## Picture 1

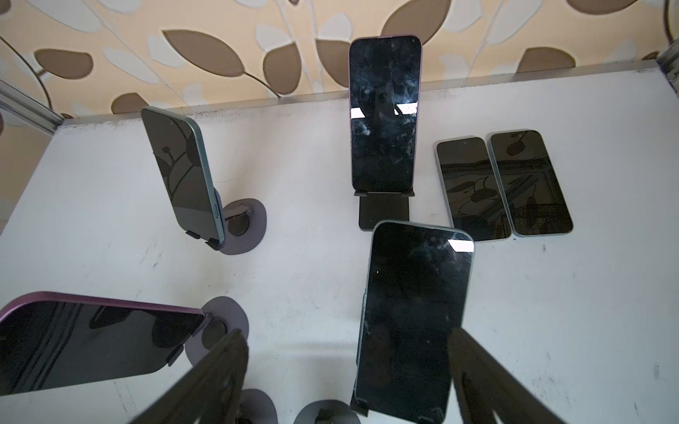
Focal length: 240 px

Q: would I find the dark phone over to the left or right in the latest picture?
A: right
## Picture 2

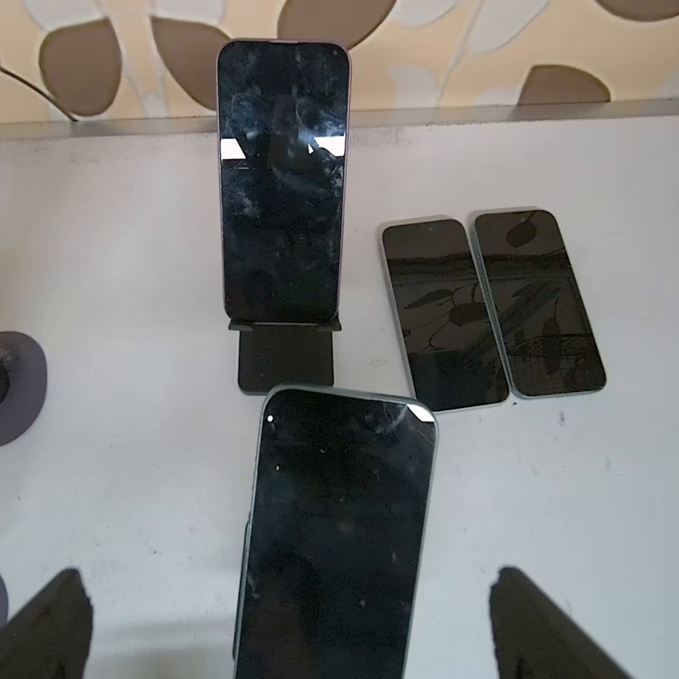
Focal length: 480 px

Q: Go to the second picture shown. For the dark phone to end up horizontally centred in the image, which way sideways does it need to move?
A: left
